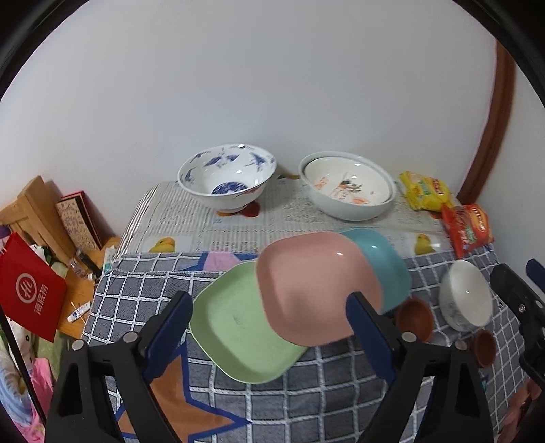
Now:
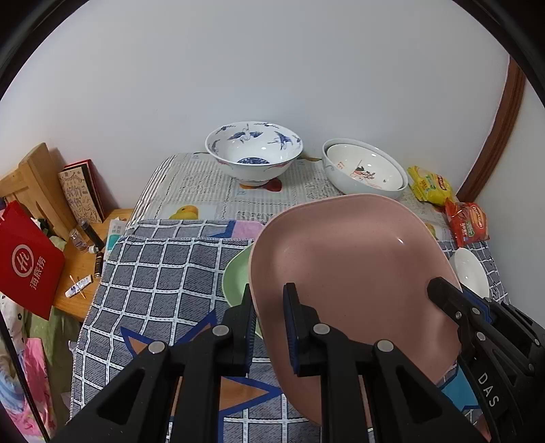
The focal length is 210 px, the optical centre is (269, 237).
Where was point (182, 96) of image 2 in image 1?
[157, 126]
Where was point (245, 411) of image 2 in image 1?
[214, 436]
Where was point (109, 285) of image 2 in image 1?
[97, 316]
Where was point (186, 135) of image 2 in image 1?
[166, 164]
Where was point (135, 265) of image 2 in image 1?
[118, 297]
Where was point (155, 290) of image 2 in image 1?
[134, 322]
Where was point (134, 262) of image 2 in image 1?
[117, 295]
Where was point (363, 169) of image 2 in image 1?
[348, 182]
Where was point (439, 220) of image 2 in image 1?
[436, 229]
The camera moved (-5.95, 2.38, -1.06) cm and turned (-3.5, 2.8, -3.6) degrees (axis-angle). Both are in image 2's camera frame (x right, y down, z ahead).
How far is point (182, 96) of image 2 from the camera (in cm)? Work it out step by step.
Same point in image 1: (157, 126)
Lens distortion: too large to triangulate
Depth by eye ≈ 35.5 cm
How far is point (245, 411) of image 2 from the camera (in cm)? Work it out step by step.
Same point in image 1: (214, 436)
Lens distortion: too large to triangulate
Depth by eye ≈ 17.2 cm
